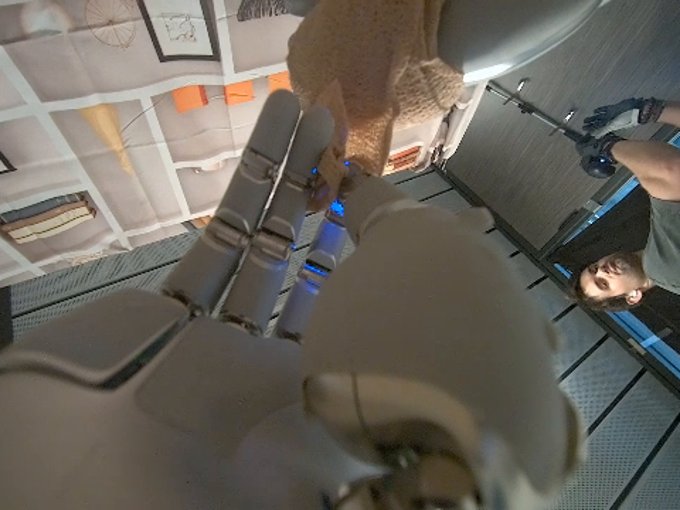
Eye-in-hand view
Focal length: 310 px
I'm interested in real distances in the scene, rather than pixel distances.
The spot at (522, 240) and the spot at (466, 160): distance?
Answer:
That's roughly 2.0 feet.
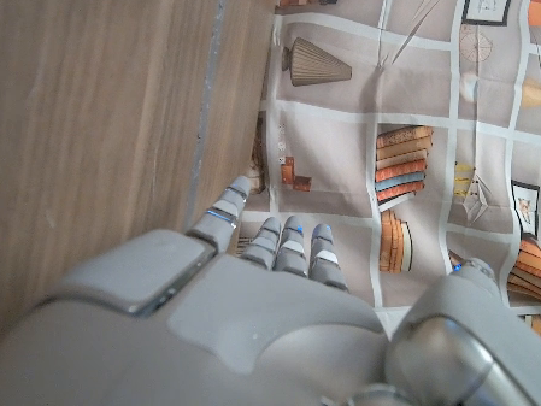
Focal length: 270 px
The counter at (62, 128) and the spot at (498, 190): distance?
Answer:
That's roughly 2.0 feet.
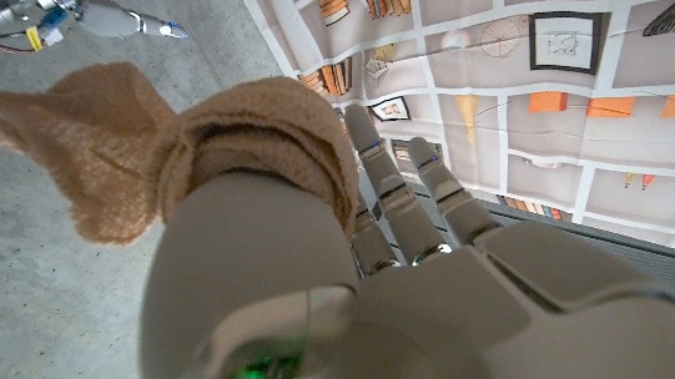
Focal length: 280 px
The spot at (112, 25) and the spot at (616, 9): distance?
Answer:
That's roughly 2.4 feet.
